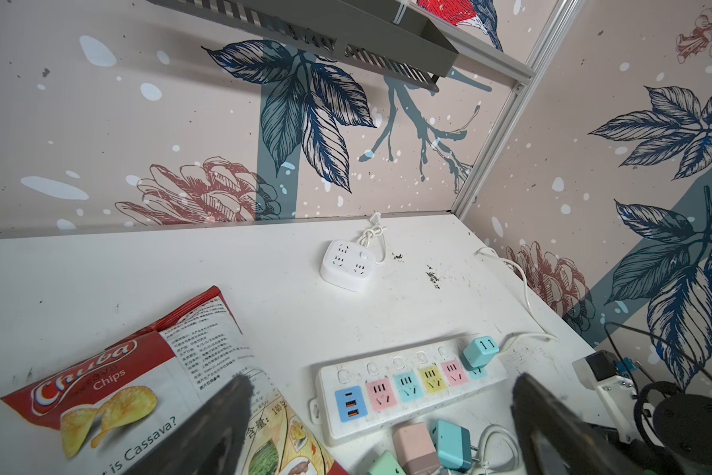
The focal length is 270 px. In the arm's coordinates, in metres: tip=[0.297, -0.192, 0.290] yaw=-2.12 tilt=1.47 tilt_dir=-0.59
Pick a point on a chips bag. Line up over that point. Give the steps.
Chips bag: at (123, 373)
Spot straight below the gripper: below the picture
Error right in the picture: about -0.173 m
Error up in the picture: about 0.090 m
Picture right, in the arm's axes = (cos(yaw), sin(yaw)) = (cos(-2.12), sin(-2.12)) = (-0.522, -0.853)
Picture up, in the arm's axes = (-sin(yaw), cos(yaw)) = (0.853, -0.522)
Move = error right * picture right + error up * picture up = -0.173 * (-0.522, -0.853) + 0.090 * (0.853, -0.522) = (0.167, 0.101) m
Target = tip + move = (0.297, -0.192) + (0.167, 0.101) = (0.464, -0.091) m
Distance to move = sqrt(0.167^2 + 0.101^2) = 0.195 m
Lined up to begin with (within 0.02 m)? 0.195 >= 0.02, so no
